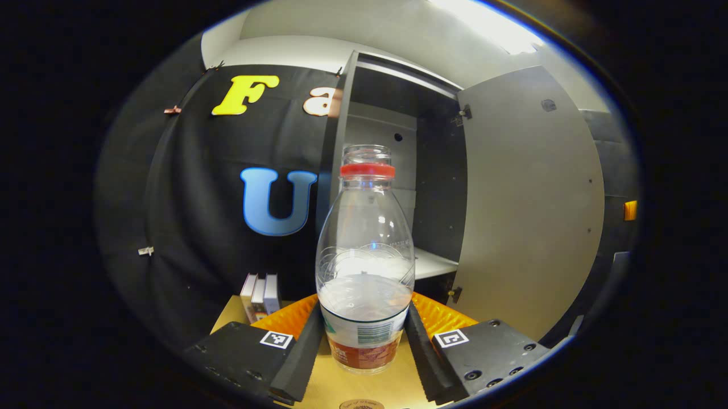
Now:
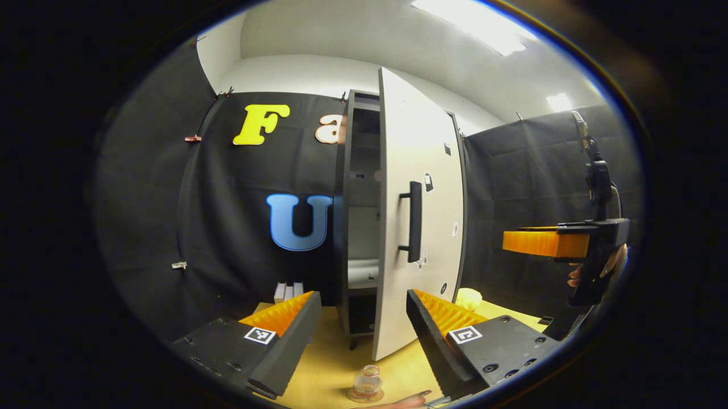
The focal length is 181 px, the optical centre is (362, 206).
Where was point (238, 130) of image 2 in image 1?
[220, 100]
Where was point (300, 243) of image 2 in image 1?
[276, 227]
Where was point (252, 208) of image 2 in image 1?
[225, 185]
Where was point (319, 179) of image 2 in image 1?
[303, 152]
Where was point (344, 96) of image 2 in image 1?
[340, 71]
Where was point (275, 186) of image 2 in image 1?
[252, 159]
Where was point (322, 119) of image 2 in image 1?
[312, 91]
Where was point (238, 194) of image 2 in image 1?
[210, 169]
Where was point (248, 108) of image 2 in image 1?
[234, 79]
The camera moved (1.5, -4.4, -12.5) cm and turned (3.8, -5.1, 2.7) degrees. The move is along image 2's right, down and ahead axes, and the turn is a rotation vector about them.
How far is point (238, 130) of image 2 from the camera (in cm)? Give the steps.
Match in image 1: (220, 100)
Lens distortion: too large to triangulate
Depth: about 75.1 cm
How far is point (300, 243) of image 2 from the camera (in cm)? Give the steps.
Match in image 1: (276, 227)
Lens distortion: too large to triangulate
Depth: about 83.2 cm
